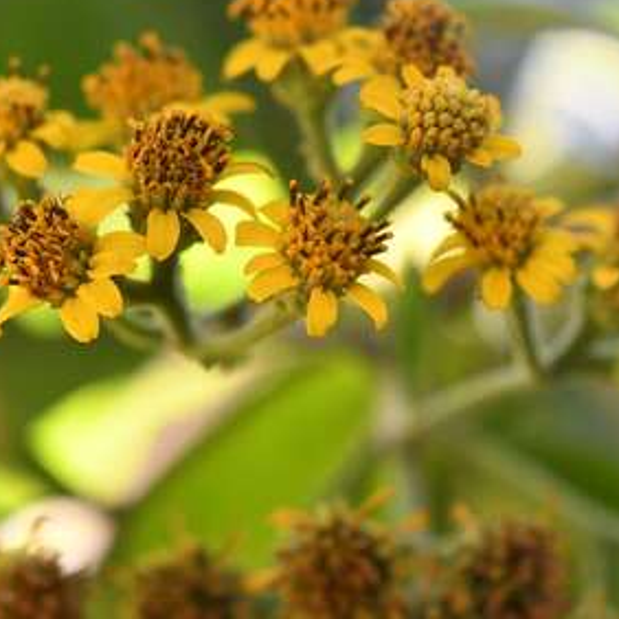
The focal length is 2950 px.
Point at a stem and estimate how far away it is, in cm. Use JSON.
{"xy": [244, 336], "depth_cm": 20.7}
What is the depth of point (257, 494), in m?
0.28
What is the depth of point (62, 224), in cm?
19.7
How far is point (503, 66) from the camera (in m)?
0.29
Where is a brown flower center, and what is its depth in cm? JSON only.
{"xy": [295, 5], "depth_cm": 21.6}
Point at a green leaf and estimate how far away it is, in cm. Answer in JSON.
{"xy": [260, 462], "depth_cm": 28.3}
